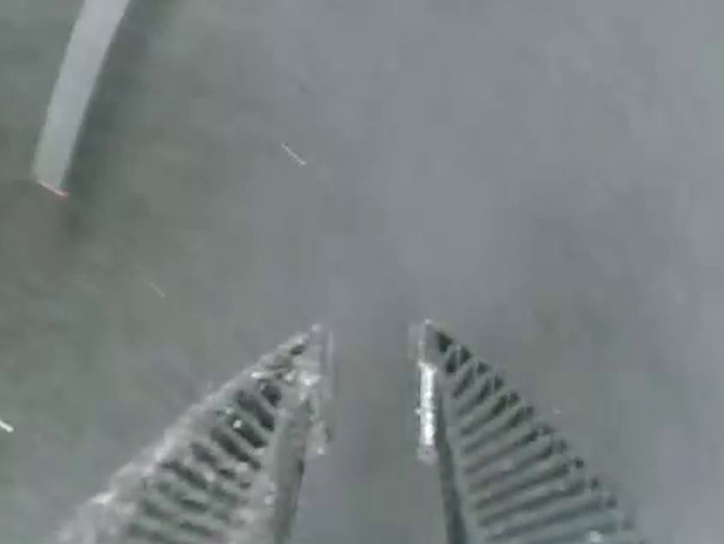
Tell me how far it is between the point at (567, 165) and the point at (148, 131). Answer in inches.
A straight line from the point at (567, 165) to the point at (148, 131) would be 4.3 inches long.
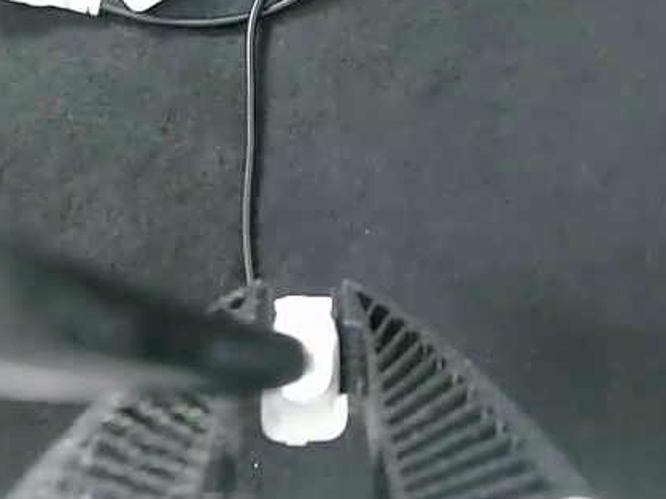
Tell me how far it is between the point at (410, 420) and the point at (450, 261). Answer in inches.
A straight line from the point at (410, 420) to the point at (450, 261) would be 6.0 inches long.
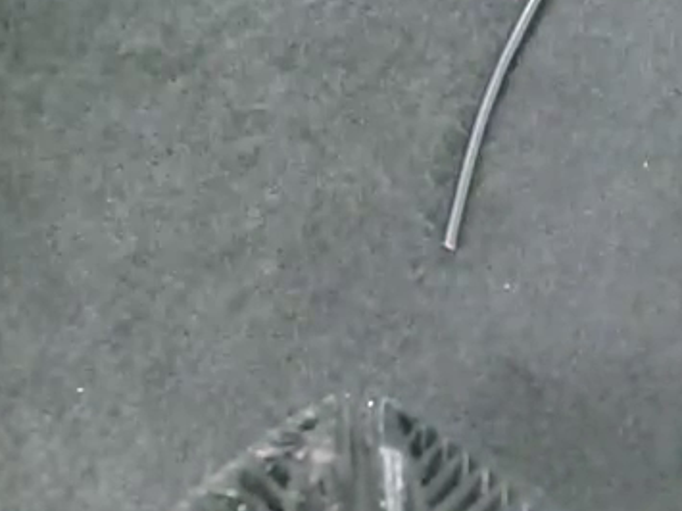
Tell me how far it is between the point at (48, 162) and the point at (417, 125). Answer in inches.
A straight line from the point at (48, 162) to the point at (417, 125) would be 3.0 inches long.
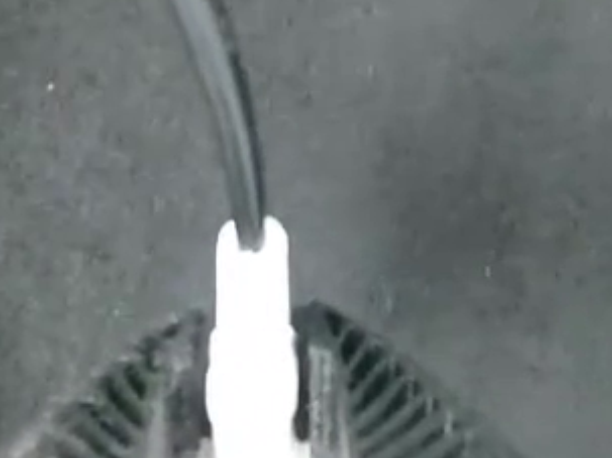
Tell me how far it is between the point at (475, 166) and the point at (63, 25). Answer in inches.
A straight line from the point at (475, 166) to the point at (63, 25) would be 3.1 inches long.
